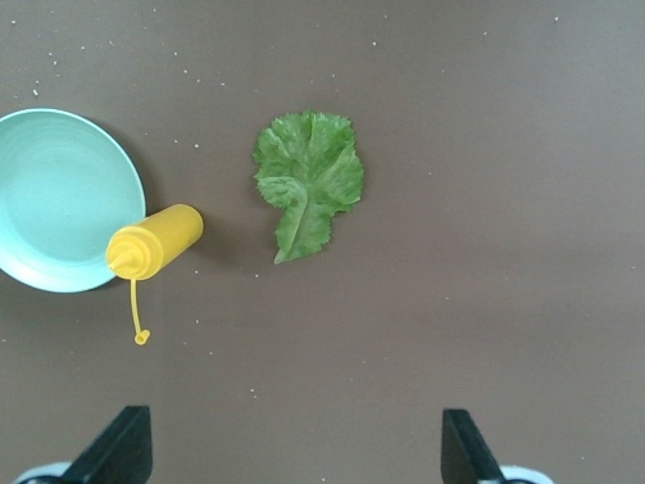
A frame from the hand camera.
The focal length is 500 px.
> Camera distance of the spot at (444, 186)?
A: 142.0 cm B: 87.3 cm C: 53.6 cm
C
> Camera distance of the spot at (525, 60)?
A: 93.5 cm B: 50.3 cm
B
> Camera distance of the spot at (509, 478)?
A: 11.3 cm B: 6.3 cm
A
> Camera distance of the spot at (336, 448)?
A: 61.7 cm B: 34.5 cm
A
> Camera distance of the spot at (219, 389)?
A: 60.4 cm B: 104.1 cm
A
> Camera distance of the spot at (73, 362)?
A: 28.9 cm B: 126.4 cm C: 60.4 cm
C
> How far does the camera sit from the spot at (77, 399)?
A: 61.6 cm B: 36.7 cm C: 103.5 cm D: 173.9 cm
A
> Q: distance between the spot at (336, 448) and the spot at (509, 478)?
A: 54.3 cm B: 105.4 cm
A
